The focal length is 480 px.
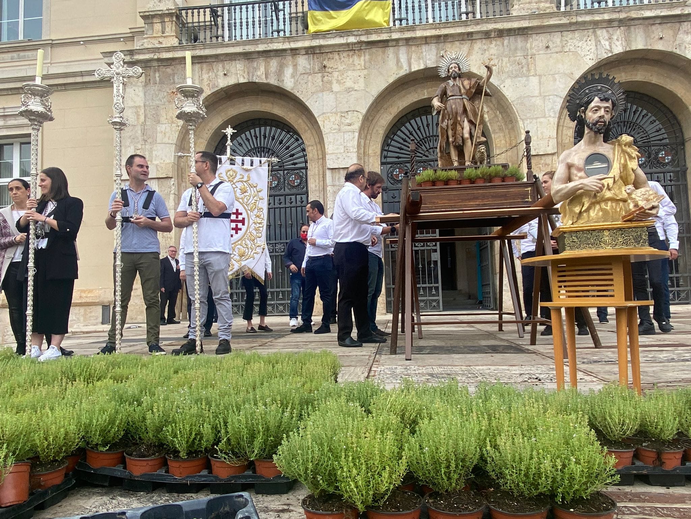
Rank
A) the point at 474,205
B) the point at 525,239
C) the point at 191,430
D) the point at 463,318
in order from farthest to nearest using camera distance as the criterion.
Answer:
1. the point at 463,318
2. the point at 525,239
3. the point at 474,205
4. the point at 191,430

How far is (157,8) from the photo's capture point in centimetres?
1220

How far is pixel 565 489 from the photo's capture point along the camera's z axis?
138 centimetres

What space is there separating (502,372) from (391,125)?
10.0m

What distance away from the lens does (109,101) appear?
12.9m

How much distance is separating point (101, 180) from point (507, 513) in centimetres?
1361

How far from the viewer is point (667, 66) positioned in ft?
37.2

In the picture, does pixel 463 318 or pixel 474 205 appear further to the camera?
pixel 463 318

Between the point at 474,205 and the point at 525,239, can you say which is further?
the point at 525,239

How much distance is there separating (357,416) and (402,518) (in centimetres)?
39

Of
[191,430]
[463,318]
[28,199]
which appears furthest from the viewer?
[463,318]

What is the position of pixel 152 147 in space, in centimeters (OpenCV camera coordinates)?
(-477, -276, 1185)

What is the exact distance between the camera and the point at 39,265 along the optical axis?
16.2ft

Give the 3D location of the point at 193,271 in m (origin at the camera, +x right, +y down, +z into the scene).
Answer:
(-1.72, 0.14, 5.43)

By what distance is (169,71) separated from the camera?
12023 mm

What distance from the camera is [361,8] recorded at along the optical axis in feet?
38.8

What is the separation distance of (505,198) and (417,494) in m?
3.41

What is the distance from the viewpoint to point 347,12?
1188 centimetres

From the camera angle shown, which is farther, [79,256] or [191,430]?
[79,256]

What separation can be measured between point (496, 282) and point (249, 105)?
771 cm

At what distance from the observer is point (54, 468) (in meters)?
1.71

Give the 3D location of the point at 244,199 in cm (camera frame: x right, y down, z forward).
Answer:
(-167, -100, 798)

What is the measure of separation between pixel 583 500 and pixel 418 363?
238cm
